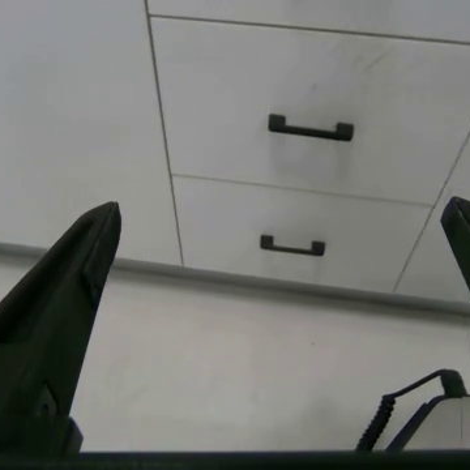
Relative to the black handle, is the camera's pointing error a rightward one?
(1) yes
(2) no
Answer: 2
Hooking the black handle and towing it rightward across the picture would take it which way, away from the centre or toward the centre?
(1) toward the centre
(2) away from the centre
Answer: 2
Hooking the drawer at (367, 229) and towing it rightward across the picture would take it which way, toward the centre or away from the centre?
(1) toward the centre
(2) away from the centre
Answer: 2
